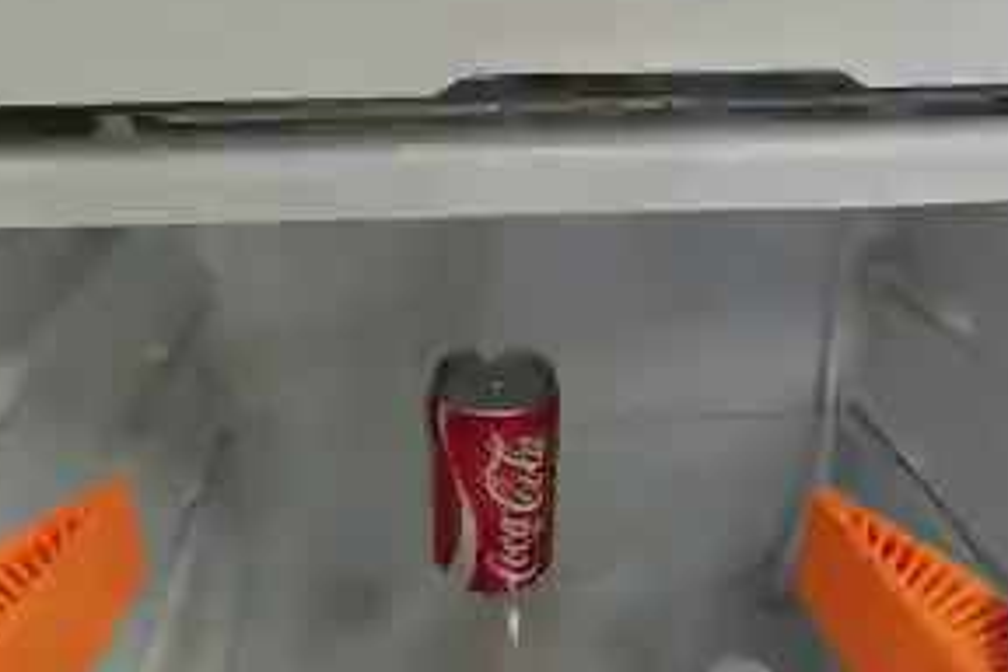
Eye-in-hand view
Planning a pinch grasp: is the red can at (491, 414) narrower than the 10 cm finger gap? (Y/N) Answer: Y.
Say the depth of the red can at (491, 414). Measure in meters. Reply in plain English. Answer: The z-distance from the camera to the red can at (491, 414) is 0.368 m.
